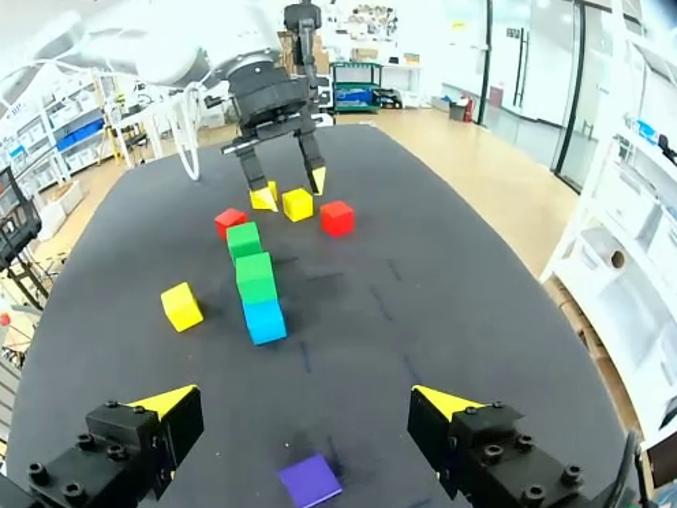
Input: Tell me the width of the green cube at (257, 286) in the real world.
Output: Close to 27 millimeters.
